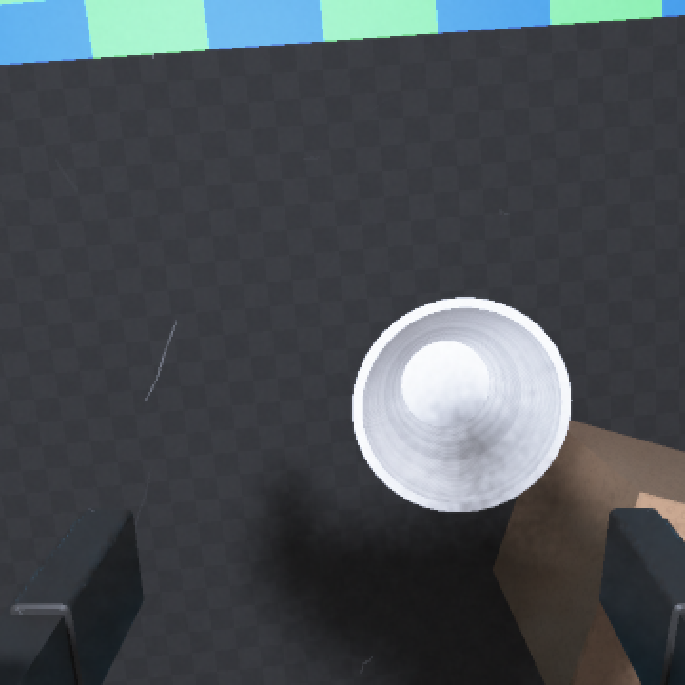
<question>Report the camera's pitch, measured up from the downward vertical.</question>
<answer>9°</answer>
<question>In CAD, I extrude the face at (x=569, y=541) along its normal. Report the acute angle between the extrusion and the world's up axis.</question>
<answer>90°</answer>
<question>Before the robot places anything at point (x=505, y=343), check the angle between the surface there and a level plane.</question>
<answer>65°</answer>
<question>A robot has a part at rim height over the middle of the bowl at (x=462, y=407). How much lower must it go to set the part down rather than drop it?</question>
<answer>4 cm</answer>
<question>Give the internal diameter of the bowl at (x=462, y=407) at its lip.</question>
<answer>7 cm</answer>
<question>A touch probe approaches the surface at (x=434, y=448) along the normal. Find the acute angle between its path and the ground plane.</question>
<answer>25°</answer>
